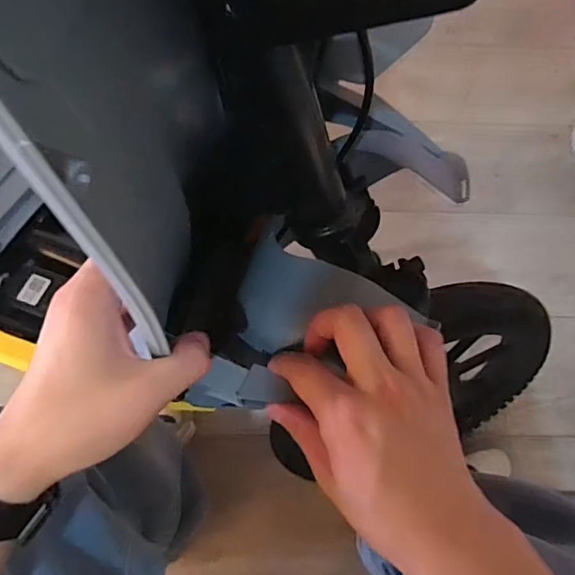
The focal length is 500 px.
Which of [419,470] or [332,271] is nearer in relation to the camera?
[419,470]

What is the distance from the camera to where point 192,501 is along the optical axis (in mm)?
694

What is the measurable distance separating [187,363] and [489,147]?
3.063 ft

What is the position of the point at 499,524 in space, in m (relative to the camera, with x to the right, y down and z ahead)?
(0.111, 0.120, 0.270)

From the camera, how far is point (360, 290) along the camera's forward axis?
0.333 m

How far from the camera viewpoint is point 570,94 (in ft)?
3.287

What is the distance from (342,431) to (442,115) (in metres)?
0.888

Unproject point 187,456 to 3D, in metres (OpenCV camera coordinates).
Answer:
(-0.144, 0.242, 0.774)

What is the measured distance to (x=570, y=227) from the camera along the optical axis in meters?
0.907

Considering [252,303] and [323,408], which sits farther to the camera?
[252,303]

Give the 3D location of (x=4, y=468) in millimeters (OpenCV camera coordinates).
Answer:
(-132, 82, 250)

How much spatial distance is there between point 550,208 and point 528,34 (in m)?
0.405

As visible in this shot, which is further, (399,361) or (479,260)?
(479,260)

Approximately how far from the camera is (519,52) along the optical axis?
1015mm

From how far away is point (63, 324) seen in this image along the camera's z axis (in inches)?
10.27

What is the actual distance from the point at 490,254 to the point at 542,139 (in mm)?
310

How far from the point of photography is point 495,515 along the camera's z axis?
0.273 meters

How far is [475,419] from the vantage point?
0.780 meters

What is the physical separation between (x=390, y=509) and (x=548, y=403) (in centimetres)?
72.6

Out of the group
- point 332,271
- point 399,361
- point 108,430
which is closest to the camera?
point 108,430

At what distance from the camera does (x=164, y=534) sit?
636 millimetres

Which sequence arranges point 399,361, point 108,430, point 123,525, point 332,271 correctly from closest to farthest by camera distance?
point 108,430, point 399,361, point 332,271, point 123,525

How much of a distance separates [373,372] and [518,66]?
101.4 centimetres
